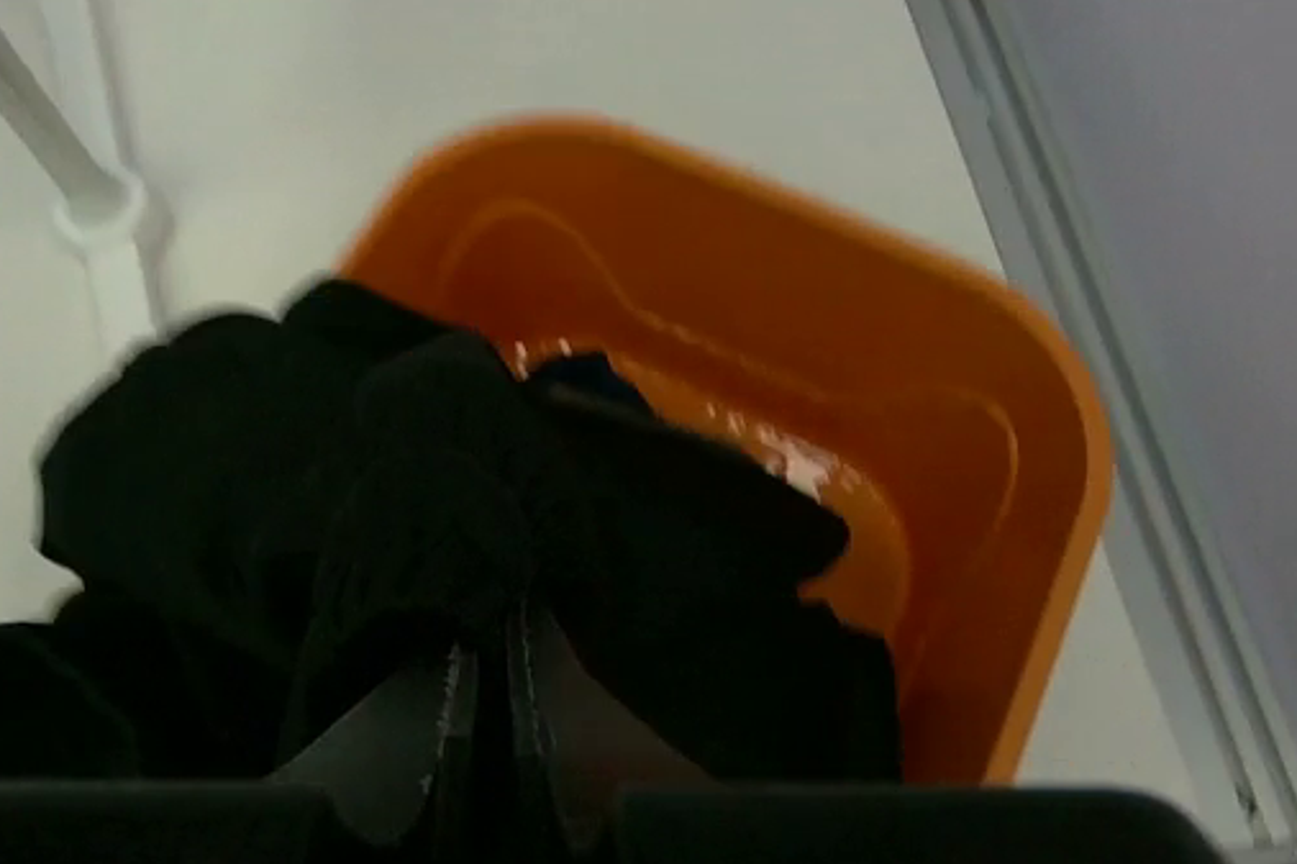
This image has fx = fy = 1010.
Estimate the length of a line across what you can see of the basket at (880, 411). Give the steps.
Real size: about 27.0 cm
Opposite edges: (501, 124), (1068, 629)
Apparent size = sqrt((1068 - 501)^2 + (629 - 124)^2) = 759 px
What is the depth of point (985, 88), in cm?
62.0
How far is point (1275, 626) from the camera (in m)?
0.477
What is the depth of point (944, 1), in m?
0.653
